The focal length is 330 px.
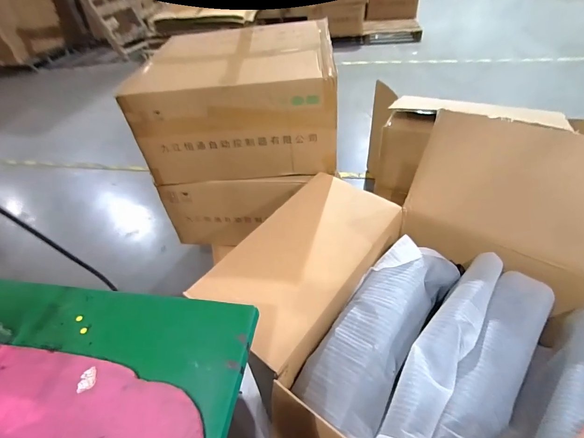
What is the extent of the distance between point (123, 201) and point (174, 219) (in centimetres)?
110.2

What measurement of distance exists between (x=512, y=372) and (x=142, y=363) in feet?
2.144

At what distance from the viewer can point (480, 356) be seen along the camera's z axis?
1.999ft

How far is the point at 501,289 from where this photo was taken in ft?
2.274

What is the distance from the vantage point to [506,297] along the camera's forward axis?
68.6 cm

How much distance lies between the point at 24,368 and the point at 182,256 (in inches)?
48.50

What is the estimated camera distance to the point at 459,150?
78.5 centimetres

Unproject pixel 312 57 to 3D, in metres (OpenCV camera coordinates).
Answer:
(0.054, -0.427, 0.873)

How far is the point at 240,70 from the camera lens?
852 mm

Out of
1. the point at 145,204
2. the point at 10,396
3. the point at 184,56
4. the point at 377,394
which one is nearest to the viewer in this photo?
the point at 10,396

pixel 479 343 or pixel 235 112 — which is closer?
pixel 479 343

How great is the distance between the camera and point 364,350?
623 millimetres

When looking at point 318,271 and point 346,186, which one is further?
point 346,186

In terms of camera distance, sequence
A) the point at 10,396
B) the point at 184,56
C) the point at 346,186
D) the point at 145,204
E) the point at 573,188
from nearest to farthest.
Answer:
the point at 10,396 → the point at 573,188 → the point at 346,186 → the point at 184,56 → the point at 145,204

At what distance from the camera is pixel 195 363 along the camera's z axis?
0.342m

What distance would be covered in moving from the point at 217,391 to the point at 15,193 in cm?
229.4

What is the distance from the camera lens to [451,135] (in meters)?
0.783

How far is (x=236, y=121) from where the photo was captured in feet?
2.761

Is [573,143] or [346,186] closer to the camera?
[573,143]

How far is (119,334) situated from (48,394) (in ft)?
0.259

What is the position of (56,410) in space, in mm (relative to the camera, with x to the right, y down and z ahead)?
(-220, 178, 308)

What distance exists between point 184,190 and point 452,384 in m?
0.838

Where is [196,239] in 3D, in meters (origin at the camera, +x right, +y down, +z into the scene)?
(-0.333, 0.073, 1.153)
